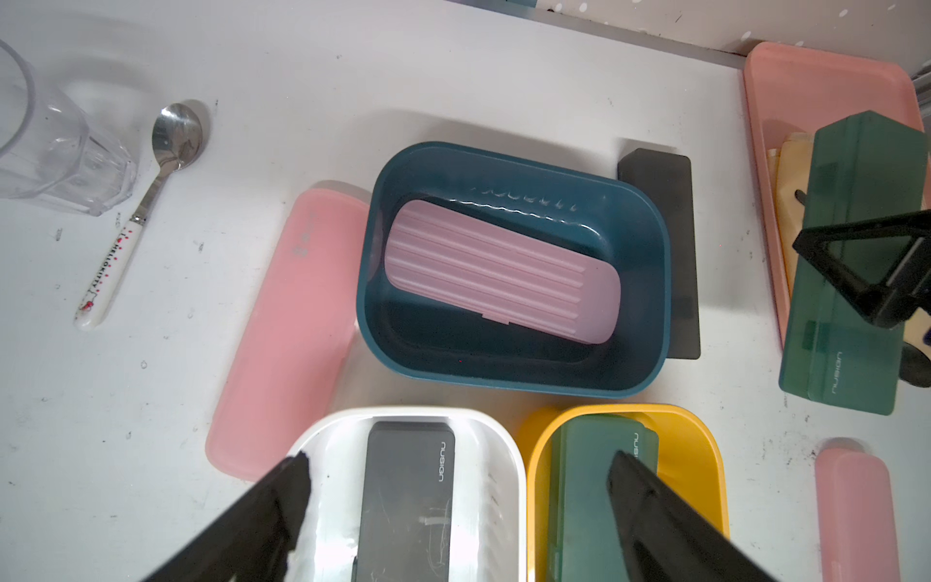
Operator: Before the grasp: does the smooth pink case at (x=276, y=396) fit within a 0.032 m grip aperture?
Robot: No
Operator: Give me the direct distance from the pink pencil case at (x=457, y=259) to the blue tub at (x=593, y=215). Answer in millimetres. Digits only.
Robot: 138
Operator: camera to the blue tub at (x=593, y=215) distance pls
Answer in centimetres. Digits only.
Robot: 30.9
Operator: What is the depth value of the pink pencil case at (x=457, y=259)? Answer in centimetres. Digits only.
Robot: 27.8
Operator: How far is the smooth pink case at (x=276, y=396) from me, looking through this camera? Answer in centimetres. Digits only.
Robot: 25.4
